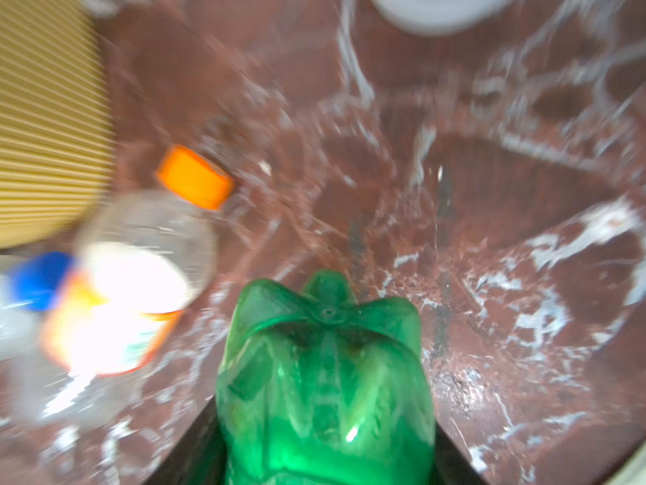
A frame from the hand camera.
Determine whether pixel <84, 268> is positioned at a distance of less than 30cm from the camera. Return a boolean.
True
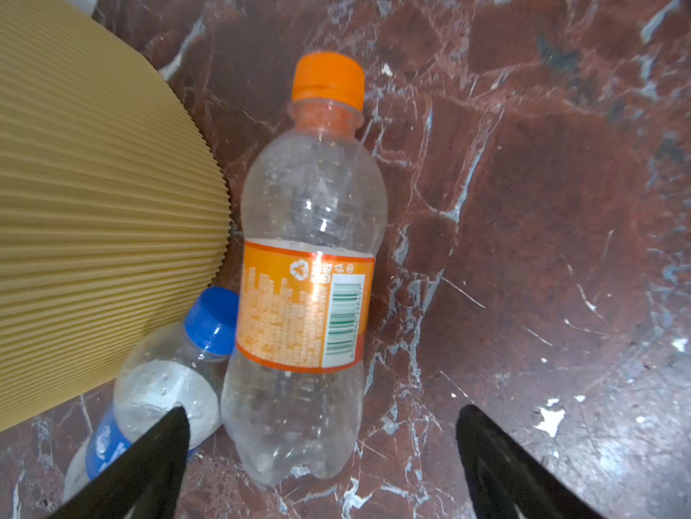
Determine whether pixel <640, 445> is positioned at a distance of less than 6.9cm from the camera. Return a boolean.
False
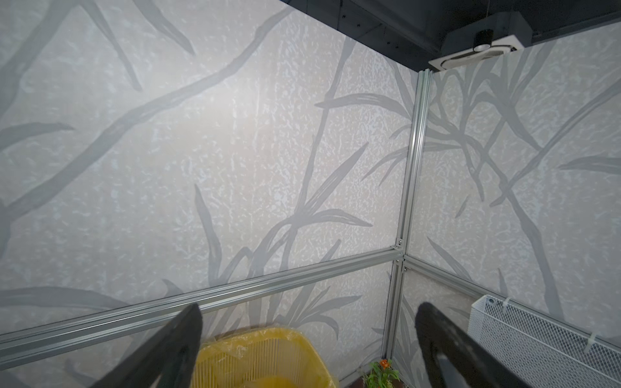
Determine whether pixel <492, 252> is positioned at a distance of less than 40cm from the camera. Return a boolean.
False
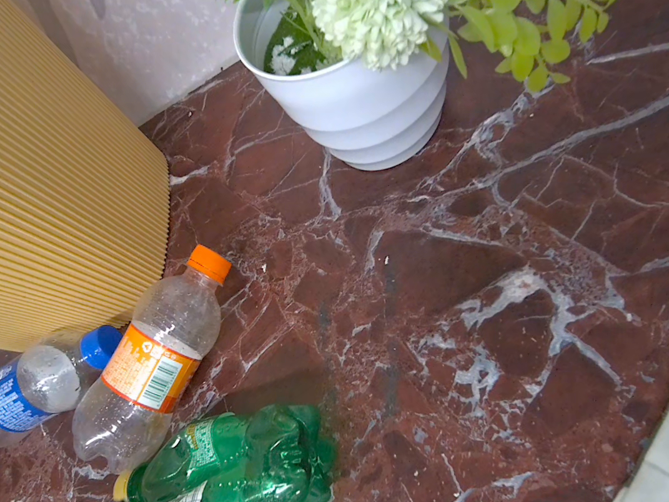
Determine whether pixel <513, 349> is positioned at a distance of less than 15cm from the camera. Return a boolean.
False
